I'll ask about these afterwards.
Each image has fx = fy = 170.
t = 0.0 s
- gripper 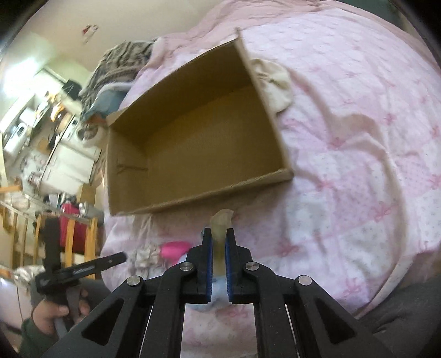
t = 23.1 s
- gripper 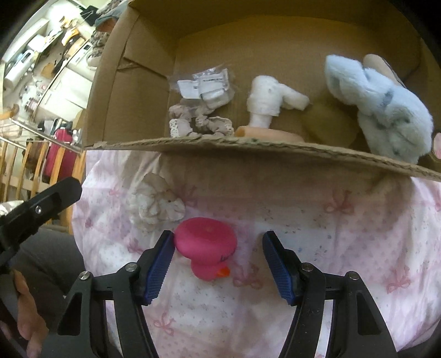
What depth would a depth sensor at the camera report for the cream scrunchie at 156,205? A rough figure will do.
about 136 millimetres
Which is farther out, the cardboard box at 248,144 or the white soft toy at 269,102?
the white soft toy
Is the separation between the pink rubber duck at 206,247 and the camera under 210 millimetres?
yes
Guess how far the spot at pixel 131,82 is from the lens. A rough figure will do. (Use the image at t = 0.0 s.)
about 612 millimetres
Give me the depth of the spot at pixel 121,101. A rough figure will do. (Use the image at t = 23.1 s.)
about 126 millimetres
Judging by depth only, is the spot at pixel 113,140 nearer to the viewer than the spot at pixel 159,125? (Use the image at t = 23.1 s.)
yes
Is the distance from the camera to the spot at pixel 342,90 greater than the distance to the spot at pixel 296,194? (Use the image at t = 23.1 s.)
no
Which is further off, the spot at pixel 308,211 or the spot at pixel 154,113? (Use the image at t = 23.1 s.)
the spot at pixel 154,113
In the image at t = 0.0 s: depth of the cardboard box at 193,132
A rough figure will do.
about 294 millimetres
